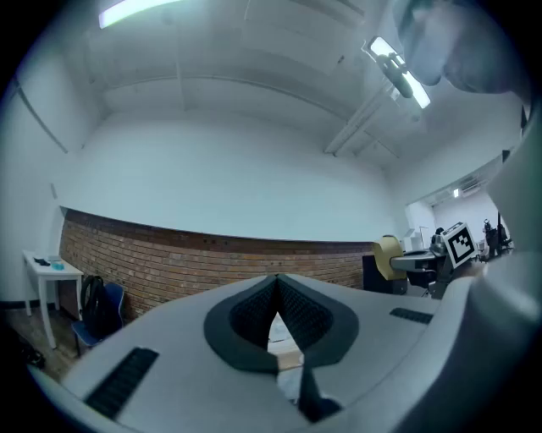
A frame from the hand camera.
farther from viewpoint point column 238, row 227 vs point column 331, row 150:
Point column 331, row 150.
point column 251, row 265 observed depth:
45.3 in.
3D dist point column 307, row 179 to point column 310, row 316:
62.0 in.
lens-to-point column 212, row 180 distance:
44.7 in.
